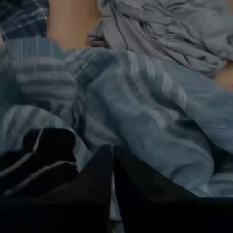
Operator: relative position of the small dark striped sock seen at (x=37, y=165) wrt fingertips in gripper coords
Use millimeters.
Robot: 63mm to the left; 52mm down; 72mm forward.
